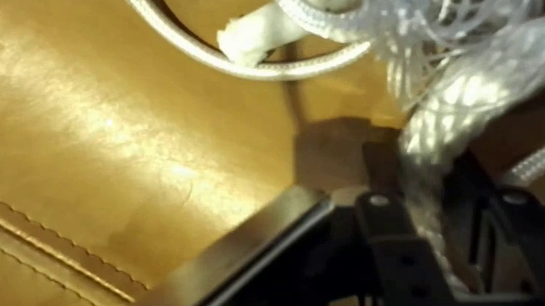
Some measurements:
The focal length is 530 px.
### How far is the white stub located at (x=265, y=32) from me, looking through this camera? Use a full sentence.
From the viewpoint of this photo, the white stub located at (x=265, y=32) is 15.9 centimeters away.

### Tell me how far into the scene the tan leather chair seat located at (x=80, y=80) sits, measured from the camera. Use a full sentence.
From the viewpoint of this photo, the tan leather chair seat located at (x=80, y=80) is 19.3 centimeters away.

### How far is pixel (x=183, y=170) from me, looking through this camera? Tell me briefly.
Measured from the camera, pixel (x=183, y=170) is 18.8 centimeters away.

